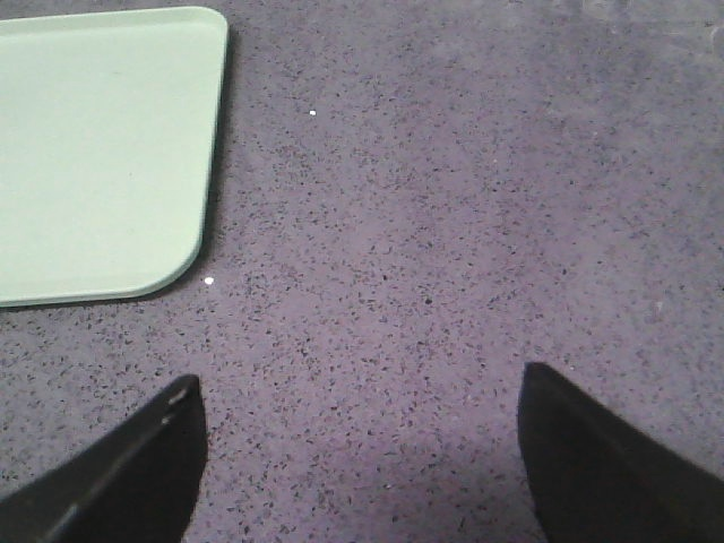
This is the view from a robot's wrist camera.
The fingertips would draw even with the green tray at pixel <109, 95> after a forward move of 0.312 m.
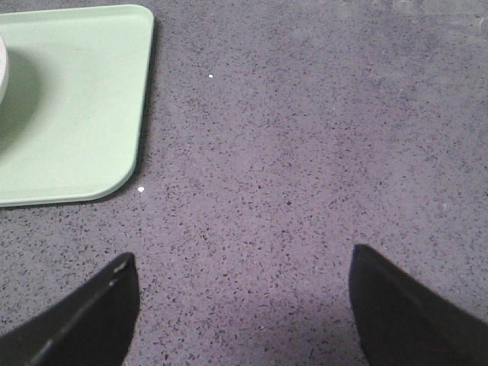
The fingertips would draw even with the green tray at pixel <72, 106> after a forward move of 0.260 m.
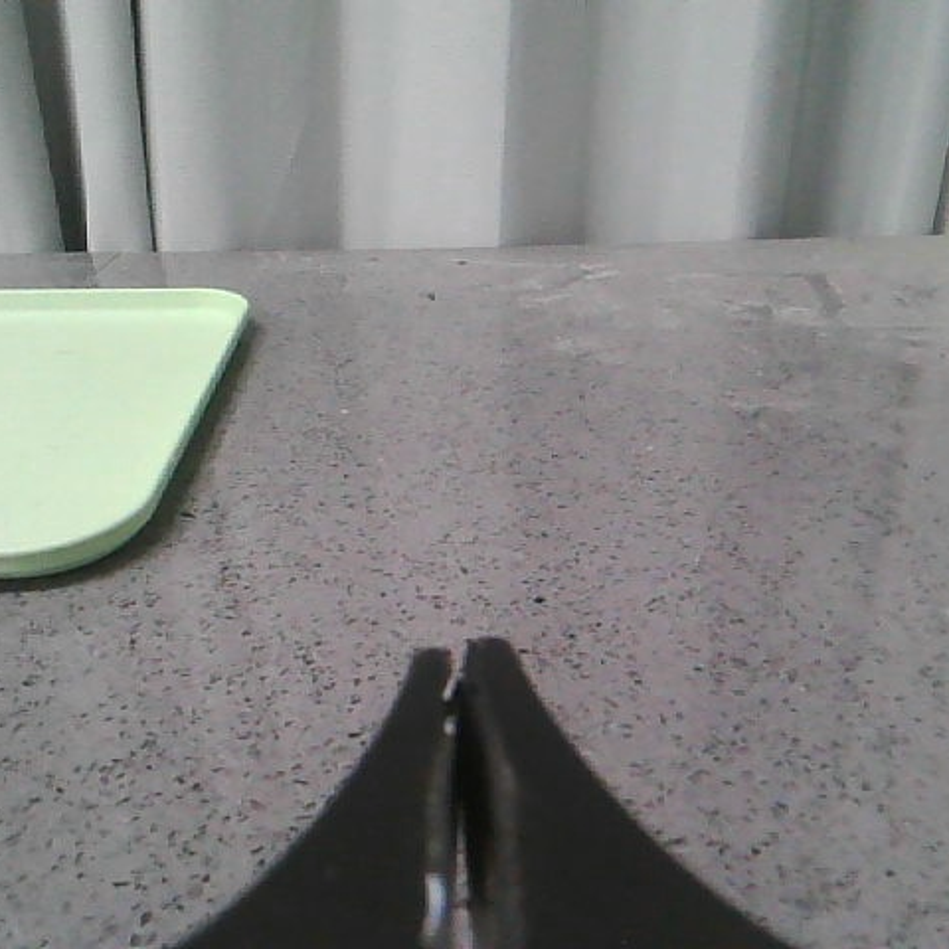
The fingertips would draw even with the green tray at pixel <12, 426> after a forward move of 0.268 m.
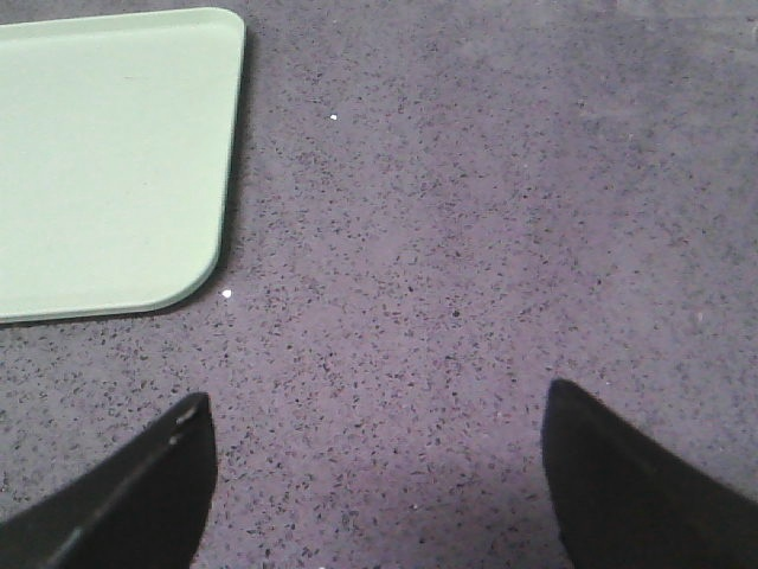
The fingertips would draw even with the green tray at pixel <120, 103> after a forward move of 0.313 m.
